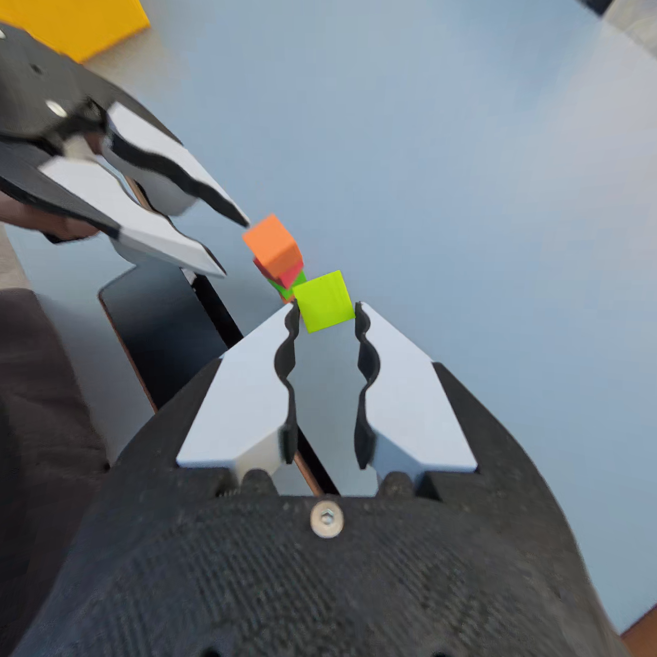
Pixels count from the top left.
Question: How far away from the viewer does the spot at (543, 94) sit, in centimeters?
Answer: About 32.8 centimeters.

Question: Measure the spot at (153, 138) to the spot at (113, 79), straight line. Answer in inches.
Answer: approx 13.5 inches

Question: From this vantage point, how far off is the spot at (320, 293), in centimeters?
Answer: Estimated at 13.9 centimeters.

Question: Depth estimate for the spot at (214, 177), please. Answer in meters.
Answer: It's about 0.337 meters away.

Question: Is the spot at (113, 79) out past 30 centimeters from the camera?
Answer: yes

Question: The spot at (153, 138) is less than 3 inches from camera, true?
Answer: no

